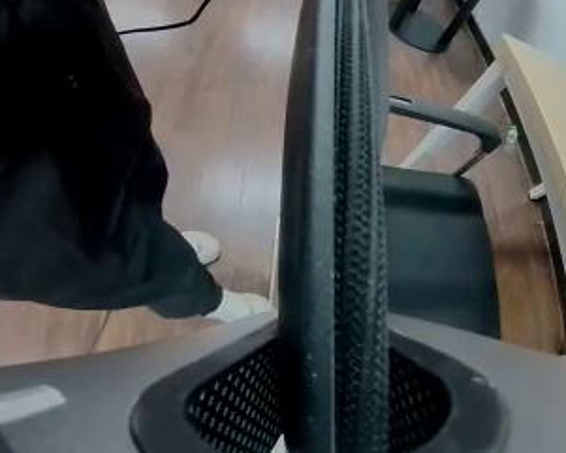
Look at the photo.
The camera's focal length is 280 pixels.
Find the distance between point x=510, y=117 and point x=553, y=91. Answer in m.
approx. 1.351 meters
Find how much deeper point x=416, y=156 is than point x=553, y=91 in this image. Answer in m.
approx. 0.543 meters
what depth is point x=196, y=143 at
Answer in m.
approx. 1.111 meters
